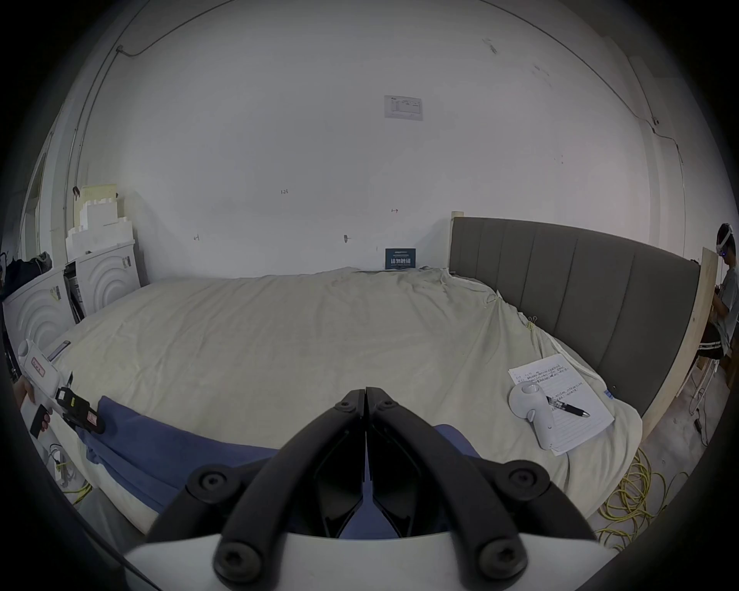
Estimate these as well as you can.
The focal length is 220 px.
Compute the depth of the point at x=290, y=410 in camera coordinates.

0.316 meters

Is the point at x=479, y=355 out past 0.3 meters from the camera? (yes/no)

yes

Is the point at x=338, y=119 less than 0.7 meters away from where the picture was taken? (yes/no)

no

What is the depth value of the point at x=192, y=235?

1.073 meters

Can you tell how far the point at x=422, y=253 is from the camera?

1.240 meters

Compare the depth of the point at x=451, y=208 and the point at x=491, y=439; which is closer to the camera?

the point at x=491, y=439

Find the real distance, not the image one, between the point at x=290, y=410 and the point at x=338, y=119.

1.320 meters

